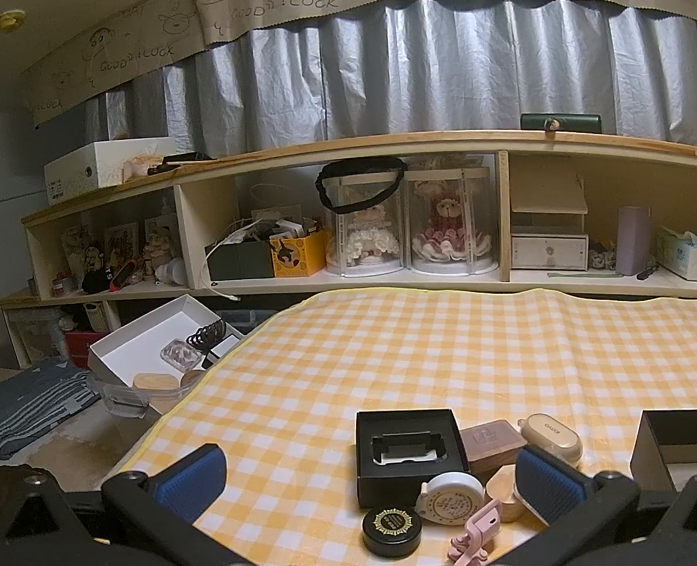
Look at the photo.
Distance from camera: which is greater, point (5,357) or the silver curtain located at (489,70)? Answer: Point (5,357).
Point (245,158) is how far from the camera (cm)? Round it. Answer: 85 cm.
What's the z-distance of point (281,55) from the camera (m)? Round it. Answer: 1.08 m.
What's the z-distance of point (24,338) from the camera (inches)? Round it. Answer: 52 in.
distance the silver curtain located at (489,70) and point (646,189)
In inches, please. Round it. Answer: 18 in.
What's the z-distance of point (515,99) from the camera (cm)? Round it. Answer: 96 cm.
